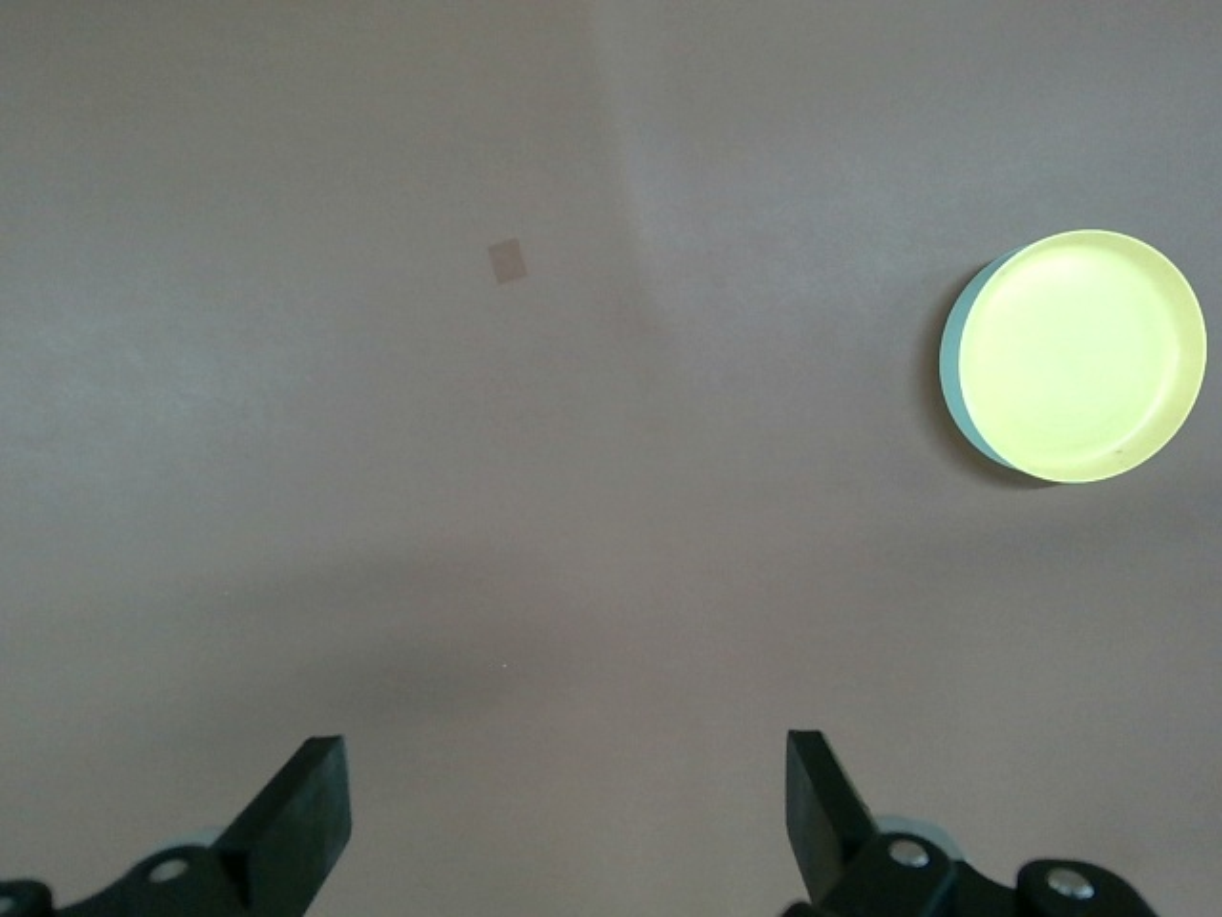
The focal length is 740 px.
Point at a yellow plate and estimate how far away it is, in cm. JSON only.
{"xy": [1079, 354], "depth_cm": 56.5}
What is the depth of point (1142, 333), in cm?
56.0
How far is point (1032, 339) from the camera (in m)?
0.564
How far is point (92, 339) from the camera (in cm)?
56.1
